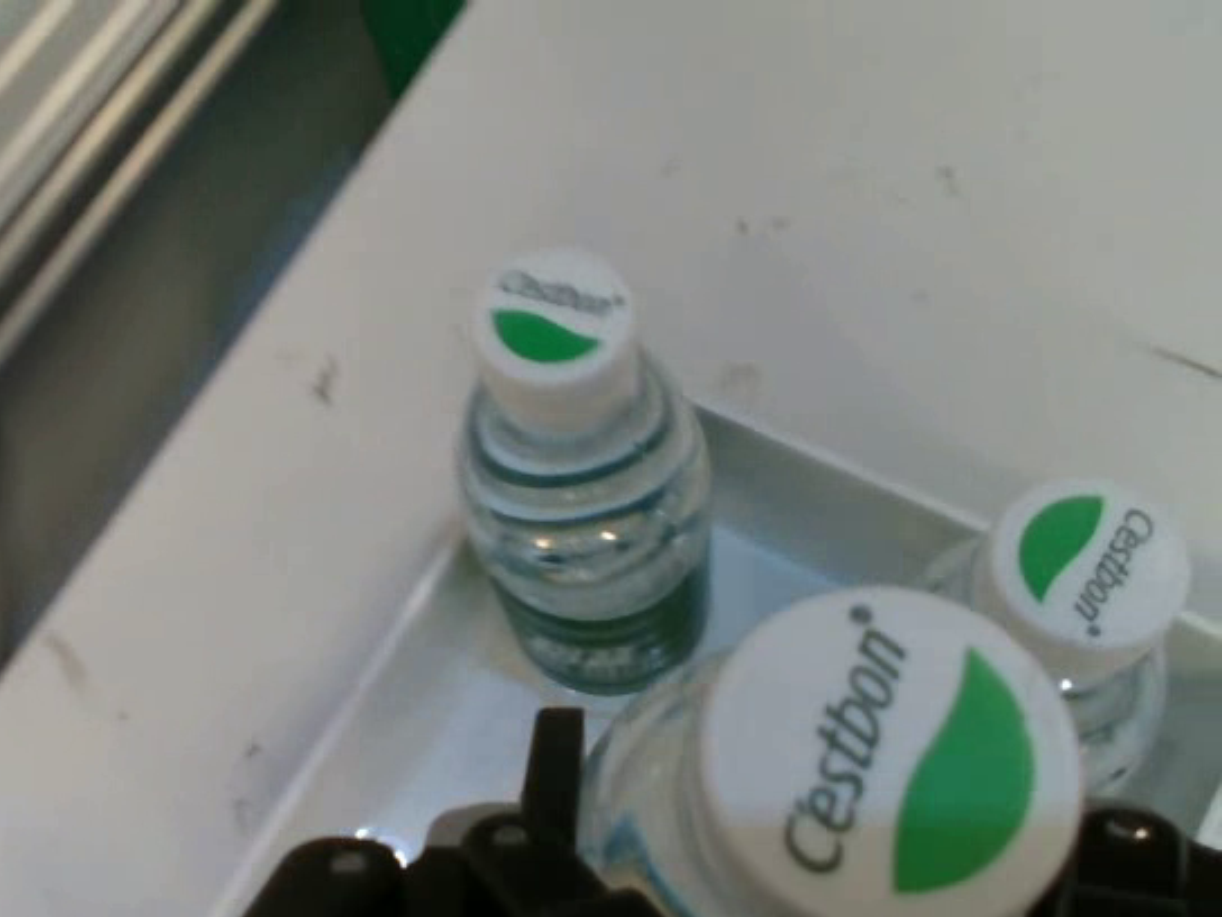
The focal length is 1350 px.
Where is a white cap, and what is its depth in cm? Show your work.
Location: (883, 763)
Edges: (699, 775), (1079, 775)
Size in the image = 1079 - 699 = 380 px
Physical size: about 3.7 cm
Depth = focal length * physical size / size in the image = 1350 * 3.7 / 380 = 13.1 cm
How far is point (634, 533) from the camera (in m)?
0.304
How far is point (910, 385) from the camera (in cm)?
45.1
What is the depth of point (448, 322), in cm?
48.9
